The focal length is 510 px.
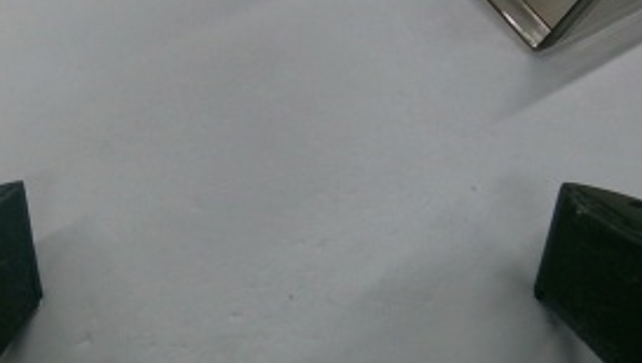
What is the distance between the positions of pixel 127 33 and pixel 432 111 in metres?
0.071

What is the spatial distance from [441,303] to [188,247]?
0.049 meters

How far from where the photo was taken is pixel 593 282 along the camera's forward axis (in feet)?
0.258

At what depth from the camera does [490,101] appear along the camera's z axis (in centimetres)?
12.0

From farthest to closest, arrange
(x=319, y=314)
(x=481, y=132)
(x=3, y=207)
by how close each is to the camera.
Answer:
(x=481, y=132), (x=319, y=314), (x=3, y=207)

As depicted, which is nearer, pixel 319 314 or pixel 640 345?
pixel 640 345

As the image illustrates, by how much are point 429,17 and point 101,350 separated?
0.104 metres

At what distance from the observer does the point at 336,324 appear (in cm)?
9.2

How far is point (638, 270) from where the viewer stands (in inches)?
2.80

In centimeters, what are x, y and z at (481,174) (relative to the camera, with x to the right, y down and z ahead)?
(3.3, -0.1, 11.1)

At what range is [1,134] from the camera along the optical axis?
98 millimetres

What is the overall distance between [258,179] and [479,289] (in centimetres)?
4.7

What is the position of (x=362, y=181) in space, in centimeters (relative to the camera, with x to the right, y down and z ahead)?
(0.8, 0.0, 10.6)

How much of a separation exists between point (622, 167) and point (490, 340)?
0.051 meters

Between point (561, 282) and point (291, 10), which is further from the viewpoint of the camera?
point (291, 10)

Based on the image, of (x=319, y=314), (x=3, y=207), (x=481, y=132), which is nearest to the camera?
(x=3, y=207)

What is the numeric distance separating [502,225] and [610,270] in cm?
3.1

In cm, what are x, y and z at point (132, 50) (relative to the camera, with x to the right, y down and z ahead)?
(-4.3, -3.0, 11.2)

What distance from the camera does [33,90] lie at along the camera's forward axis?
4.09 inches

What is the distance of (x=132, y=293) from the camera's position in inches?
3.48

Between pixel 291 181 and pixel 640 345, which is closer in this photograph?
pixel 640 345

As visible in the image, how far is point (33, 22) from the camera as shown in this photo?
112 mm

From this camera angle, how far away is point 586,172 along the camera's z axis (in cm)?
11.5
